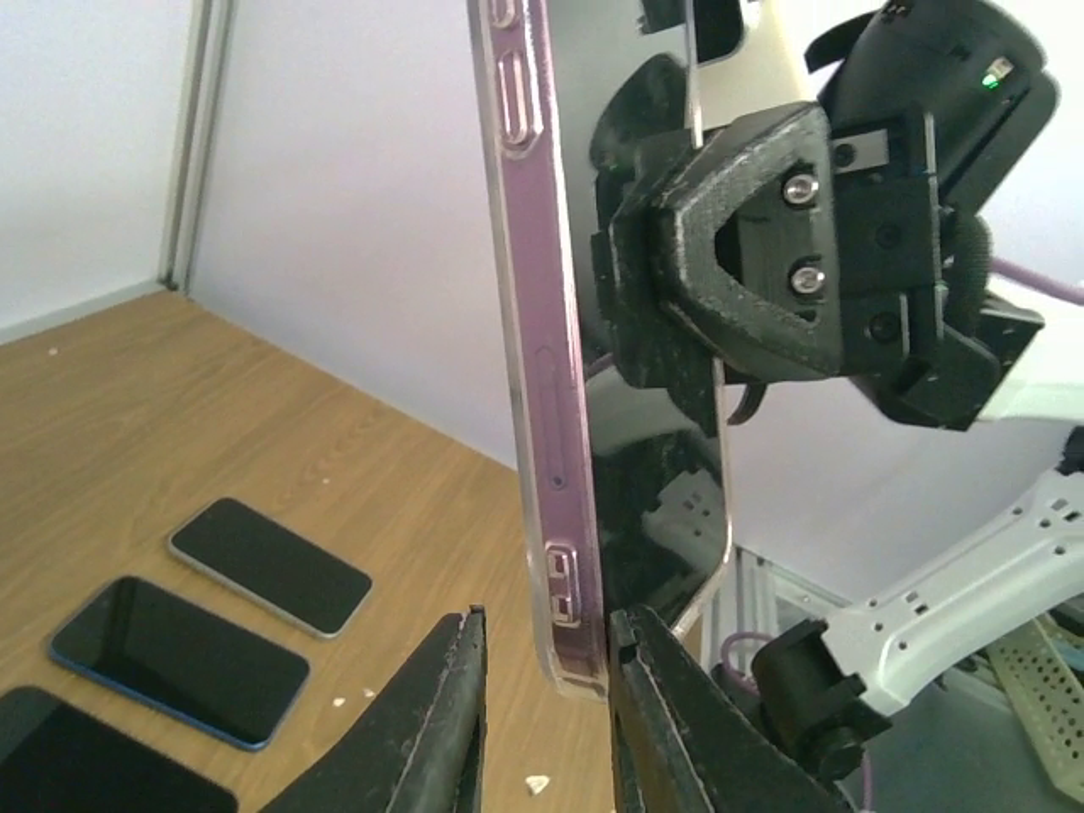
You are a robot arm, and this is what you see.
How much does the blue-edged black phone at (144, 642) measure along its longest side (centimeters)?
It's about 14.6 centimeters long.
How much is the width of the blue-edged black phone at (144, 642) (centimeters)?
Probably around 6.7 centimeters.
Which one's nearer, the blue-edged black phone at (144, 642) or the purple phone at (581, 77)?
It's the purple phone.
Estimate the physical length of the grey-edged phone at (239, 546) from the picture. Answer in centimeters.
It's 14.4 centimeters long.
